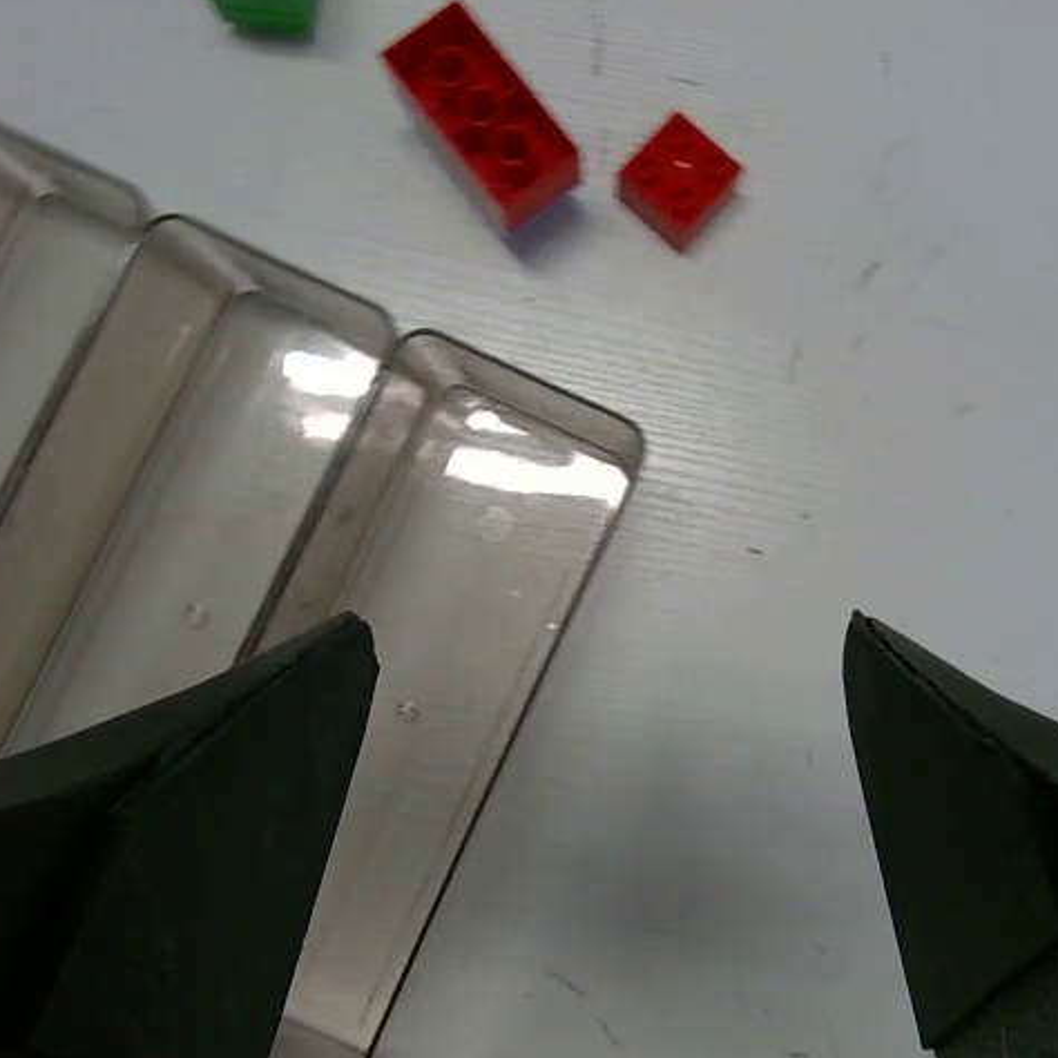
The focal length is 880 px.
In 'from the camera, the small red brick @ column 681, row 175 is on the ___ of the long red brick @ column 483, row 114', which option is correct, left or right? Right
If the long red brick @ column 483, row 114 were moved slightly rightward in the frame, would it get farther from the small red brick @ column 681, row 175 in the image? No
